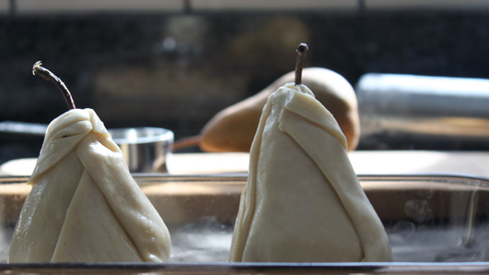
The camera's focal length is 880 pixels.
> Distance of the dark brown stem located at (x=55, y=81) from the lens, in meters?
0.41 m
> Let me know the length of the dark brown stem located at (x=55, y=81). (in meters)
0.03 m
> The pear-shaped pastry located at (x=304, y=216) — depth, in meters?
0.38 m
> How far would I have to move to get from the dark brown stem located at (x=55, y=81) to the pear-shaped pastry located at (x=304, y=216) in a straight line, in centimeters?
13 cm
